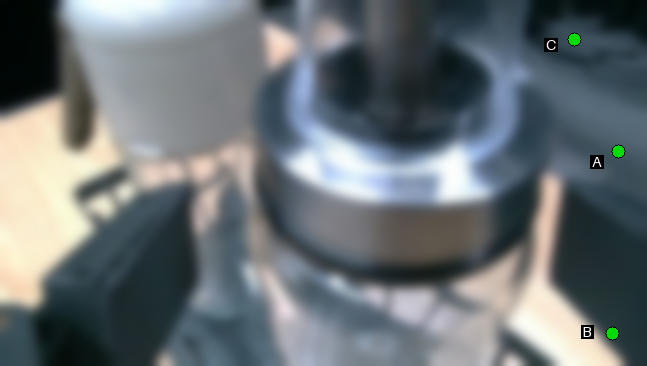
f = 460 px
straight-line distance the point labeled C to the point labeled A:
0.65 meters
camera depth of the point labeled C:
1.75 meters
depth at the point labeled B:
0.08 meters
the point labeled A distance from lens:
1.31 meters
